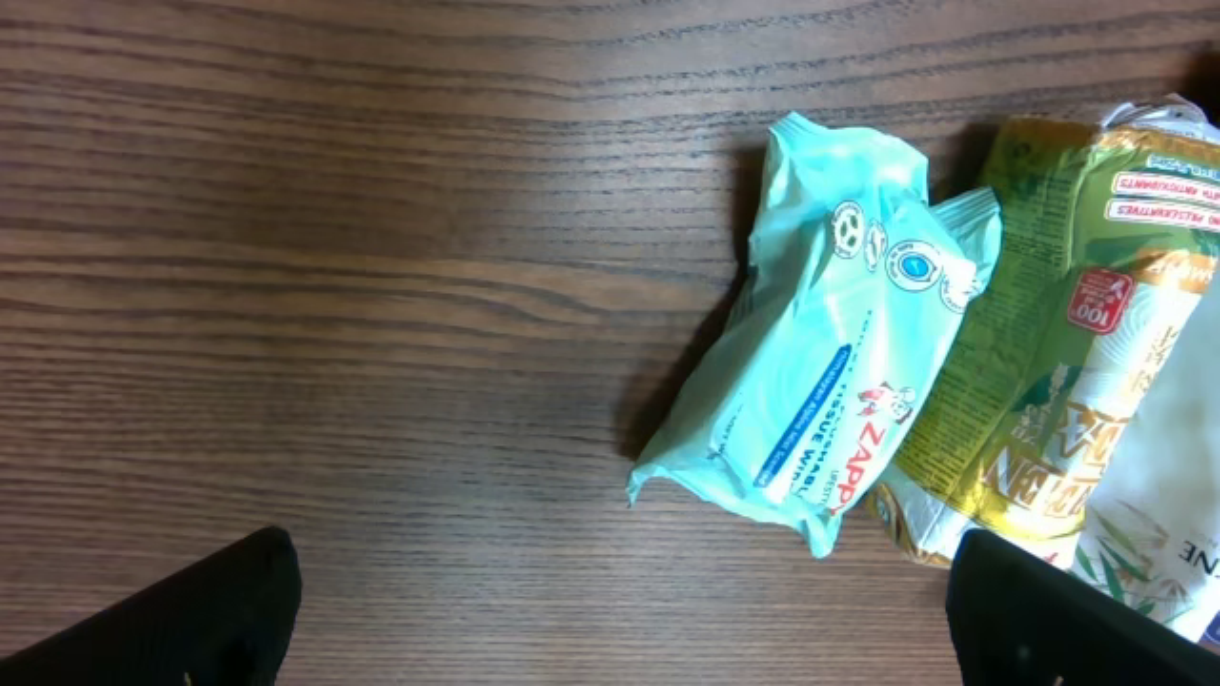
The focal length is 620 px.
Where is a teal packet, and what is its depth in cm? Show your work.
Pixel: (790, 420)
Edge pixels: (752, 518), (904, 143)
Apparent span = √((904 - 752)² + (518 - 143)²) = 405 px
Actual span ≈ 11.8 cm
Distance = focal length · actual span / apparent span = 620 · 11.8 / 405 = 18.1 cm
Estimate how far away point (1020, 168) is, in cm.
16.4
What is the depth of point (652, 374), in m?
0.200
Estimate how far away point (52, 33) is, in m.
0.156
